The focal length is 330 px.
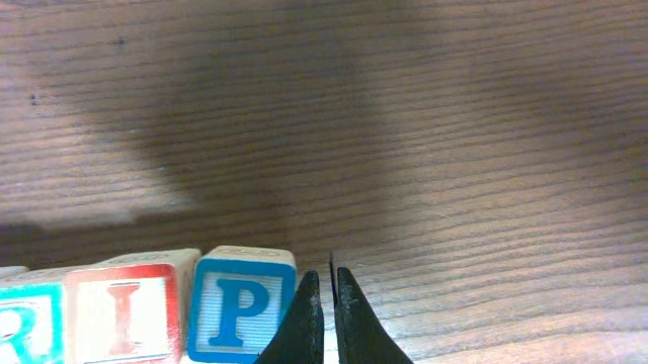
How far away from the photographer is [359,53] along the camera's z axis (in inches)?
5.38

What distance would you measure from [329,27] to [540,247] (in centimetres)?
12.9

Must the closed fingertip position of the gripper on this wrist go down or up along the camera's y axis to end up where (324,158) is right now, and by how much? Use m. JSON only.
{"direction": "up", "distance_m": 0.044}

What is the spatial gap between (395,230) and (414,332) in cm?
4.1

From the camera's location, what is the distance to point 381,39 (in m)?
0.138

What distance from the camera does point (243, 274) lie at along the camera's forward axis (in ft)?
0.314

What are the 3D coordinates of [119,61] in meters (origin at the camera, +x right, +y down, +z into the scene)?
(-0.078, -0.046, 0.126)

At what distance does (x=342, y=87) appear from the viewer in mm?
135

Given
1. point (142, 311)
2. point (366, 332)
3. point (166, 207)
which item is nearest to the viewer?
point (366, 332)

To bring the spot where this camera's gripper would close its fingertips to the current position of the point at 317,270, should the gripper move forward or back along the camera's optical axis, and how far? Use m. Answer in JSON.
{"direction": "forward", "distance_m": 0.033}

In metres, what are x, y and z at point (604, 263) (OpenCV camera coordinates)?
(0.124, 0.036, 0.142)

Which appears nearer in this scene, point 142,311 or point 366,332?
point 366,332

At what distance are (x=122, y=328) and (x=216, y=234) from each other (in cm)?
4.3

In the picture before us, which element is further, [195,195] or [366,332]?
[195,195]

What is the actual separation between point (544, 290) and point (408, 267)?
0.061 meters

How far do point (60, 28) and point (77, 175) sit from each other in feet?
0.187

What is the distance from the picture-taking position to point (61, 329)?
3.52 inches

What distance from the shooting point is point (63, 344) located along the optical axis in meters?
0.089

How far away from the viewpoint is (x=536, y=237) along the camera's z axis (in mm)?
139

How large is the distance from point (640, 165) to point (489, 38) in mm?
89

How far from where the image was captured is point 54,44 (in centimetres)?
12.4

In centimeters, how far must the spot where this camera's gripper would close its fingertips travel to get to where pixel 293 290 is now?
0.9

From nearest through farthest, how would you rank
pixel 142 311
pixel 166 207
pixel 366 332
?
pixel 366 332 < pixel 142 311 < pixel 166 207

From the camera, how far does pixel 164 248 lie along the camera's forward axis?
4.82 inches

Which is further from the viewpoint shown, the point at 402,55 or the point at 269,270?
the point at 402,55

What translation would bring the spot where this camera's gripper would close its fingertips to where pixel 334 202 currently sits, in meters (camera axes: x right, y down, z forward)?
(0.006, -0.026, 0.036)

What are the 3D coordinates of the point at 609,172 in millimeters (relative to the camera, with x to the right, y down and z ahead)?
(129, -4, 145)
